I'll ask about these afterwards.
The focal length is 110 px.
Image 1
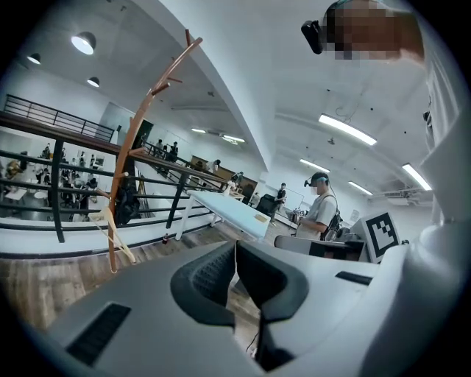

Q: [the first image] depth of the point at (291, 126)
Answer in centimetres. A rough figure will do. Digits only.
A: 319
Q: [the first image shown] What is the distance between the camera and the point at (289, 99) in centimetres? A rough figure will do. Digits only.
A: 221
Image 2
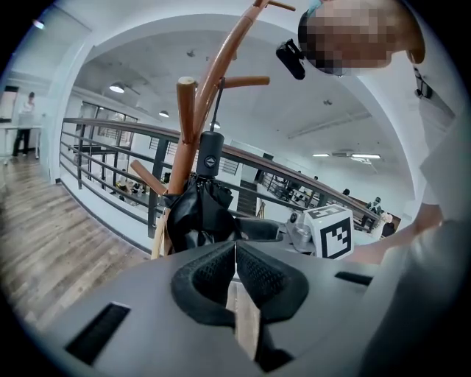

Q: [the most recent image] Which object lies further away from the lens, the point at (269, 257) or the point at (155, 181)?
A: point at (155, 181)
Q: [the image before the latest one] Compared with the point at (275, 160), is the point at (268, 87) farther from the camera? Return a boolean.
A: false
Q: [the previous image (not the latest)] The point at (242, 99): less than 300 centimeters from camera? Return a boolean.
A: true
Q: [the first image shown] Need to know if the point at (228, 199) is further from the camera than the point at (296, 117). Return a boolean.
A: false
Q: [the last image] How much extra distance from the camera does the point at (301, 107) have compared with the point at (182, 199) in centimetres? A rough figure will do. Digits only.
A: 287
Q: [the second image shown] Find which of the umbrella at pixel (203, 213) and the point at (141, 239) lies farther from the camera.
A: point at (141, 239)
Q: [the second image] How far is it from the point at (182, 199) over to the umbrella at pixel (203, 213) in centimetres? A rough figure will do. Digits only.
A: 4
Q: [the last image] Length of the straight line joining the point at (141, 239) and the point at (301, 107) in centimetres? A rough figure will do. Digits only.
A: 504
